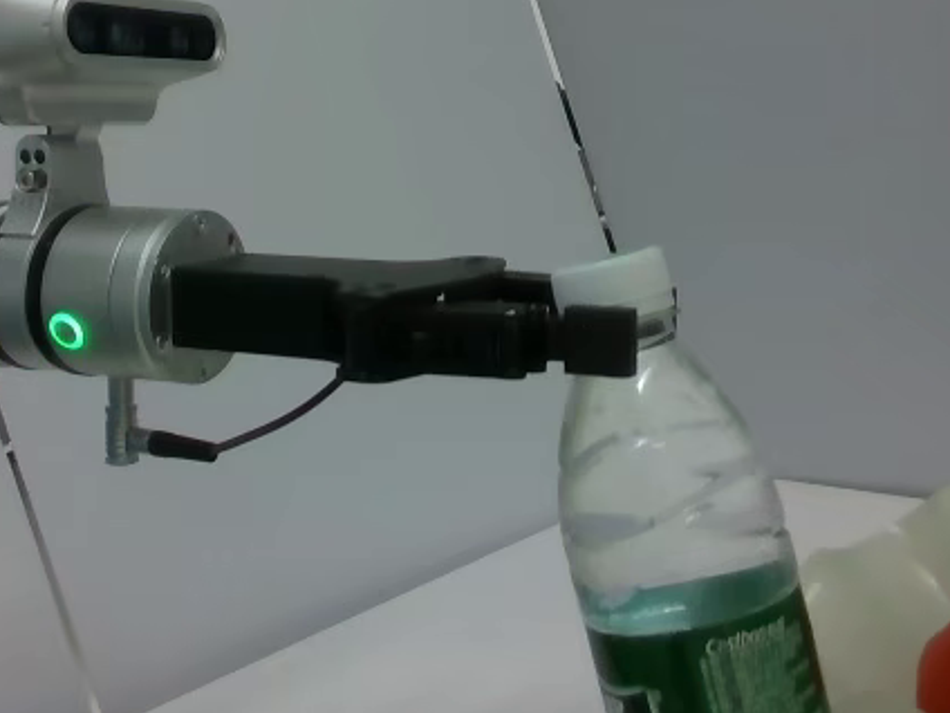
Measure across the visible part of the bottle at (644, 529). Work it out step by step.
Real span: about 5.8 cm
Endpoints: (567, 549), (776, 496)
Apparent span = sqrt((776 - 567)^2 + (549 - 496)^2) = 216 px
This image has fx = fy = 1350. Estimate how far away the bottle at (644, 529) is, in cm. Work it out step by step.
Distance from the camera = focal length * real span / apparent span = 1350 * 5.8 / 216 = 36.2 cm
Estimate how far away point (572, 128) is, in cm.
91.4
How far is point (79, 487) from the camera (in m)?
0.810
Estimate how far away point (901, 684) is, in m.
0.481
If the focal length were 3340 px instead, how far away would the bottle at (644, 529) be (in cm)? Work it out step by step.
Distance from the camera = focal length * real span / apparent span = 3340 * 5.8 / 216 = 89.7 cm
